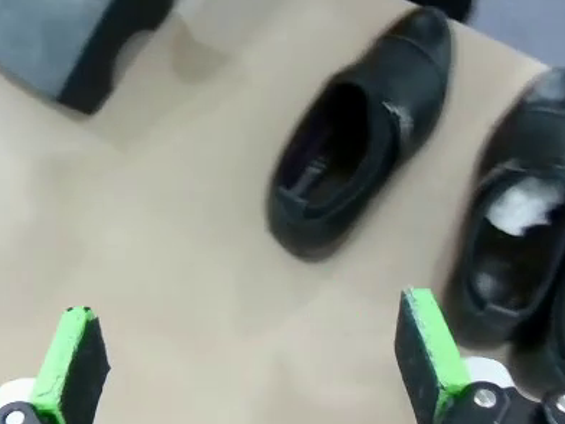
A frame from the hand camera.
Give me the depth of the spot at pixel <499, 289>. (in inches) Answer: 14.5 in
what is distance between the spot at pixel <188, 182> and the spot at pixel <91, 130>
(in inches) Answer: 5.1 in
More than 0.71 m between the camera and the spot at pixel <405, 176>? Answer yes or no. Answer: No
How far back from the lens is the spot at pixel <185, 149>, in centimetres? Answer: 48.8 cm
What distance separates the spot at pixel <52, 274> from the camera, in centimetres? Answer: 46.6 cm
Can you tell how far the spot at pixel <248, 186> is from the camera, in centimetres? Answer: 46.8 cm
